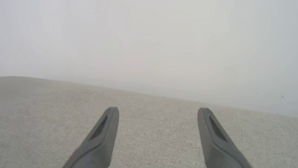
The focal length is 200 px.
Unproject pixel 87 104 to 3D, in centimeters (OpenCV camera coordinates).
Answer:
(-12.2, 4.1, 40.7)

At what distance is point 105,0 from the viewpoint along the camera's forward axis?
22.27 inches

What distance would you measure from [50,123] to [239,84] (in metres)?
0.47

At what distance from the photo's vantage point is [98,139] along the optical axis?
0.283 feet

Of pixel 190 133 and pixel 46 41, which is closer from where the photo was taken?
pixel 190 133

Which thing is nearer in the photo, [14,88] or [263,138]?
[263,138]

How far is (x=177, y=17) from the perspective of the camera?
0.52 meters

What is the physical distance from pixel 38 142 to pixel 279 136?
1.214 ft

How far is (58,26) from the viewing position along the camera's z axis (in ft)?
2.15

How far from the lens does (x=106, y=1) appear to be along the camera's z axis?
56.6 cm

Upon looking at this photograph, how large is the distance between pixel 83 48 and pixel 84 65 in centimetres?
6.3

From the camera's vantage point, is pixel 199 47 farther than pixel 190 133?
Yes

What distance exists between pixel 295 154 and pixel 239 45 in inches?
12.00

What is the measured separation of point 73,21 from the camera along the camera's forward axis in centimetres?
62.9

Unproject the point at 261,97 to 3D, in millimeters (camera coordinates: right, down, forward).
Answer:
(310, 38, 542)

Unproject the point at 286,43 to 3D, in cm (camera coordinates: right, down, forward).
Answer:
(33.1, -9.7, 46.6)

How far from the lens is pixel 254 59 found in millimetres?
507

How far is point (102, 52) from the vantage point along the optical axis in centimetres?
64.4

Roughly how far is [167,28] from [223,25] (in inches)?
5.68

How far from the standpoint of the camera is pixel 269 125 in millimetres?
340

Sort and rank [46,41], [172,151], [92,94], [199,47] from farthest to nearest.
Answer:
[46,41] > [199,47] > [92,94] > [172,151]

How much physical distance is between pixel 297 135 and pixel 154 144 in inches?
9.00

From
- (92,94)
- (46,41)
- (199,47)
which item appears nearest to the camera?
(92,94)
